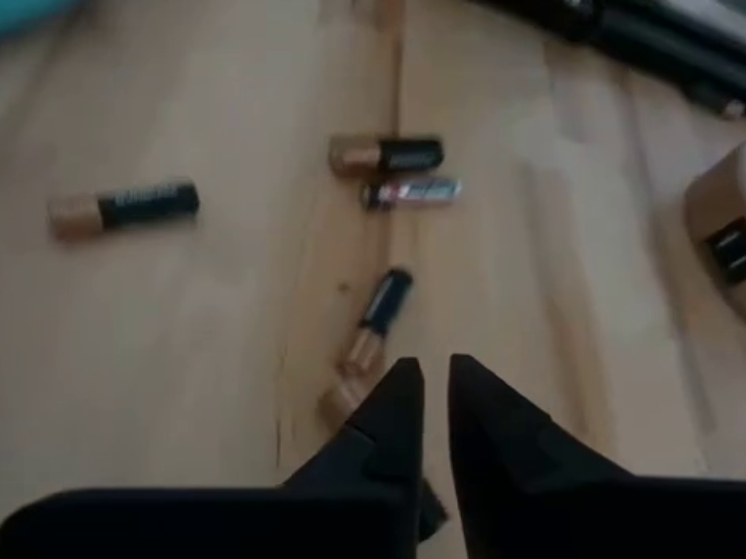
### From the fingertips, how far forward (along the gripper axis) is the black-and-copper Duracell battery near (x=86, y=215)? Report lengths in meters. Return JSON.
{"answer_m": 0.06}

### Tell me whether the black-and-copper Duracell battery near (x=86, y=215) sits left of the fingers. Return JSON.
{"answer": true}

